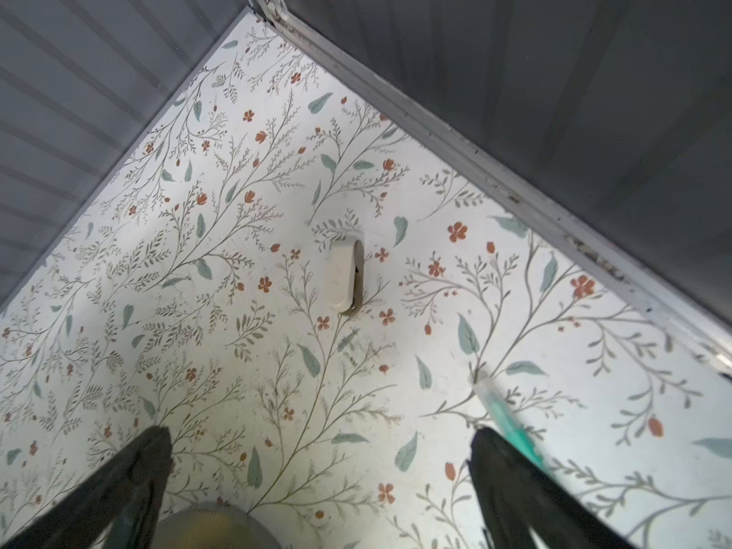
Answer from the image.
[request] How much space is there between your fingertips and the white clip seen at [343, 276]?
[reply] Approximately 17.9 cm.
